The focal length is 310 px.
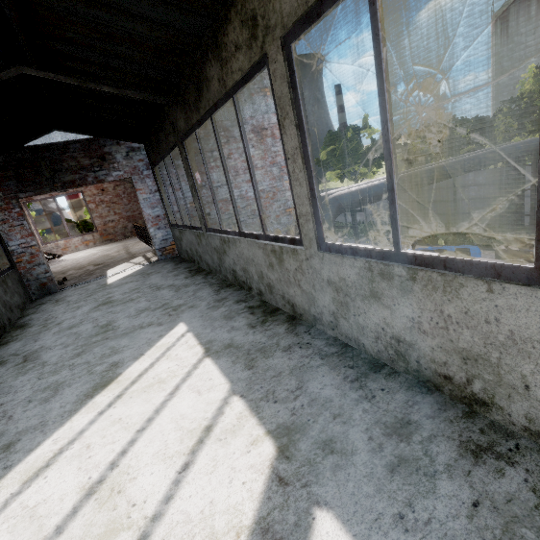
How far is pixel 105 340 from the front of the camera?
3.85 meters

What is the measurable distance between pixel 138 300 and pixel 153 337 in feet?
6.02

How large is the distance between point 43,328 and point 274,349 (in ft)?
13.8

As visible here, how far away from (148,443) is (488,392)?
2053mm

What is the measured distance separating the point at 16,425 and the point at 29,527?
123 centimetres

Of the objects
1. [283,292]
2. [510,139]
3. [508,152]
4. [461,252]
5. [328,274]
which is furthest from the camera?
[510,139]

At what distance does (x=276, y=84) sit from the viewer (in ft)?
7.61

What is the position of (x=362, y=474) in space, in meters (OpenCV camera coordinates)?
(0.46, 1.01, 1.50)

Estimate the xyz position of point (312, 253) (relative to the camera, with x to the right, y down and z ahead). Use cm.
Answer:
(37, -14, 263)

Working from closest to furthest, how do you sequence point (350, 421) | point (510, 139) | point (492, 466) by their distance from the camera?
point (492, 466)
point (350, 421)
point (510, 139)

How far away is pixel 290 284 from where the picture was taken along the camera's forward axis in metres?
3.18

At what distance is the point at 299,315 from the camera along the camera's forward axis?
3.24m

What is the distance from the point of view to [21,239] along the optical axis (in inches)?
271

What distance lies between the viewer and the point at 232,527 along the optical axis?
1.40m

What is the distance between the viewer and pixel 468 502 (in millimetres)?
1282

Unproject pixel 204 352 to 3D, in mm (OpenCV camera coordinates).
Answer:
(-646, 809, 3018)

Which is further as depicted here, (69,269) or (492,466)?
(69,269)

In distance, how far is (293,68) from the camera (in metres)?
2.14

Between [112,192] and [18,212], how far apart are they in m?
10.6

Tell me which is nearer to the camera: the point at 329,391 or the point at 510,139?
the point at 329,391

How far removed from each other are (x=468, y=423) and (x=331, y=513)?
0.88 m

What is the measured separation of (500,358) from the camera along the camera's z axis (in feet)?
4.86

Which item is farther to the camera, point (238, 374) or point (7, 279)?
point (7, 279)
